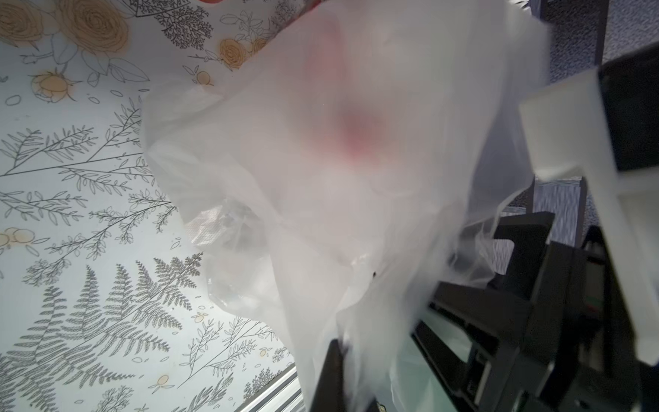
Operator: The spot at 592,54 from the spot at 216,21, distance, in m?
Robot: 0.67 metres
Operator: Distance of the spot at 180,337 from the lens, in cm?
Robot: 25 centimetres
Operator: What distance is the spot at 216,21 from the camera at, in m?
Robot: 0.26 metres
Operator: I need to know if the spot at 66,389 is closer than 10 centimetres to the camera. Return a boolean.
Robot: false
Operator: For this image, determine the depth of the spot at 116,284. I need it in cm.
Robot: 22 centimetres
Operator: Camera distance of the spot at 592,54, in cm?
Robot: 47 centimetres
